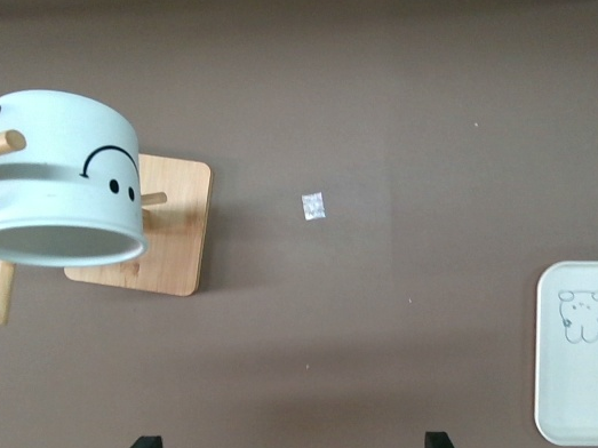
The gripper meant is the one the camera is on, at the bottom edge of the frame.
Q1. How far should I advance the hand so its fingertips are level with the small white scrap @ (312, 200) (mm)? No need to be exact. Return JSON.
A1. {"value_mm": 382}

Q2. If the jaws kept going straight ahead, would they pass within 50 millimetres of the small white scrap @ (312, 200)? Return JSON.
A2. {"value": false}

